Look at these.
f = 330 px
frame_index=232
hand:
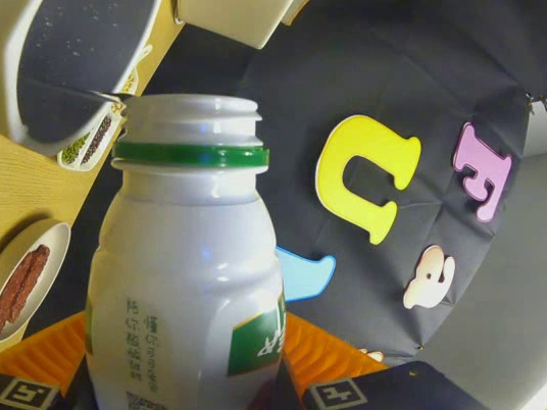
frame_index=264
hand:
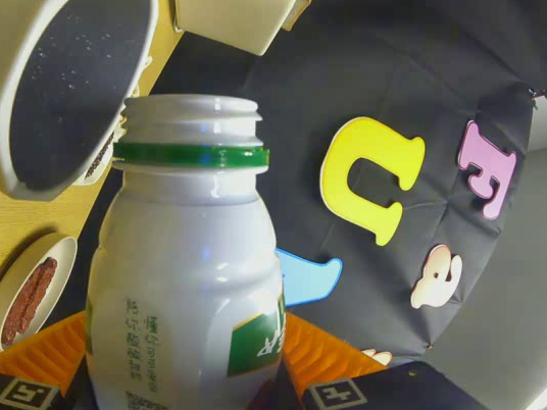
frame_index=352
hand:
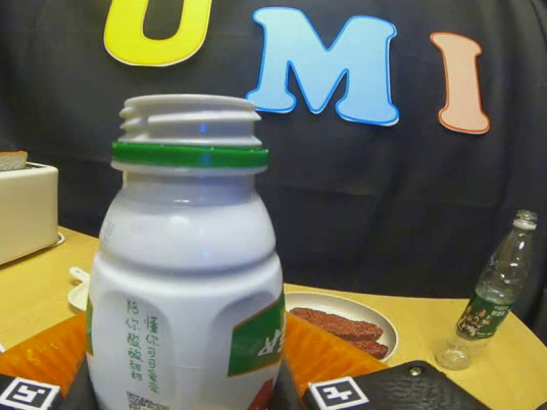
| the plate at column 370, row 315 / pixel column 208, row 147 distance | 44.9 centimetres |
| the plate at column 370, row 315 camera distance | 44.4 centimetres |
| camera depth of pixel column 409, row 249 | 76.1 centimetres |
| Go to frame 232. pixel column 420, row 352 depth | 107.3 centimetres |
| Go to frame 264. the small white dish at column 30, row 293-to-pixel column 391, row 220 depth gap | 64.1 centimetres |
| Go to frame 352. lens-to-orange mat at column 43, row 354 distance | 8.2 centimetres |
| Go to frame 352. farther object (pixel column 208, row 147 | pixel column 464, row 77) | Pixel column 464, row 77 |
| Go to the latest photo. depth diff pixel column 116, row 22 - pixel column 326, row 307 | 20.2 centimetres |
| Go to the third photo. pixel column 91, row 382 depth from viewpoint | 8.2 centimetres |
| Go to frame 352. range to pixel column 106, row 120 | 72.4 centimetres |
